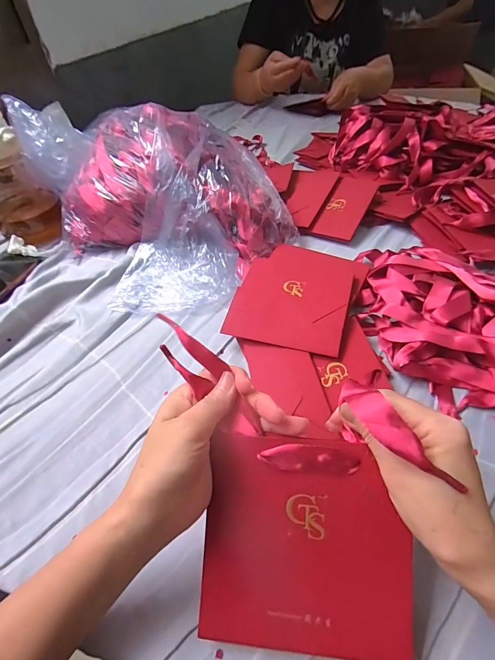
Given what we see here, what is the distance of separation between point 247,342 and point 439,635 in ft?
0.957

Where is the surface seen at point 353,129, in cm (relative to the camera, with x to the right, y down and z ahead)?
(21.2, -40.2, 66.6)

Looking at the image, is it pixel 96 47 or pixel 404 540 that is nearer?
pixel 404 540

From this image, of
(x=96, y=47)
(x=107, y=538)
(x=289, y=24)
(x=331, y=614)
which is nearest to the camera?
(x=107, y=538)

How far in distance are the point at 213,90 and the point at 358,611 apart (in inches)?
54.04

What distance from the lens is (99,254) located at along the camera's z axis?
569mm

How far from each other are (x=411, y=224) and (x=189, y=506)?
525 millimetres

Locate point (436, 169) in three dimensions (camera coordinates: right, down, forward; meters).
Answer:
(0.346, -0.294, 0.605)

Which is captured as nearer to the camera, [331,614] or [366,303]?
[331,614]

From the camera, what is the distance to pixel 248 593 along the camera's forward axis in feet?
0.751

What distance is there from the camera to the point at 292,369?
0.366m

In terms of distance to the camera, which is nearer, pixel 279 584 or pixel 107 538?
pixel 107 538

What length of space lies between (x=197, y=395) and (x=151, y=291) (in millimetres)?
286

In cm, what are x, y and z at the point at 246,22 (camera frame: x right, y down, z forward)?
(-0.2, -95.8, 103.3)

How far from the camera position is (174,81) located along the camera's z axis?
106.8cm

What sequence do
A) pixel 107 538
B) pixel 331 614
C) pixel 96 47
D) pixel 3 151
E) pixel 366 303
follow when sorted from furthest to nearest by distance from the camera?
1. pixel 96 47
2. pixel 3 151
3. pixel 366 303
4. pixel 331 614
5. pixel 107 538

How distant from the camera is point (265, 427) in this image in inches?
9.42

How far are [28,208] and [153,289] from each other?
13.51 inches

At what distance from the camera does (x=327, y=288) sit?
419mm

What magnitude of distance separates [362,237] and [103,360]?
440 millimetres

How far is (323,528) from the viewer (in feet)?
0.739

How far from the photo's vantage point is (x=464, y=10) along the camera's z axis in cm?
188.0

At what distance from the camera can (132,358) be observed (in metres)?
0.411
